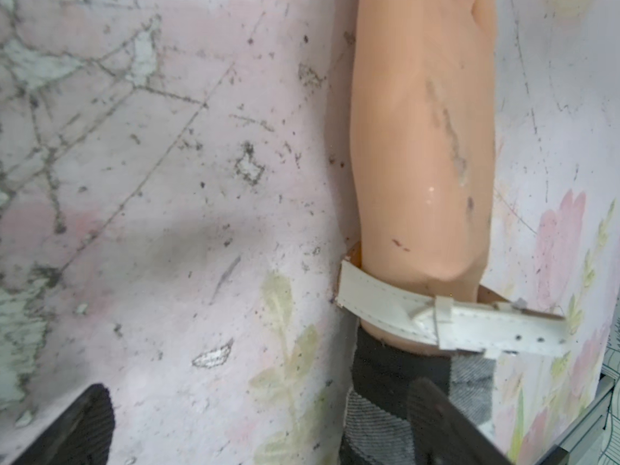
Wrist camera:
What left-right and up-down translation of the end effector aligns it with the strap at pixel (490,329), leaving depth alone? (in centimetres)

Right by 7.1 cm; up by 0.4 cm

how much further forward from fingertips to the strap at pixel (490,329)
(in centimetres)

2.1 cm

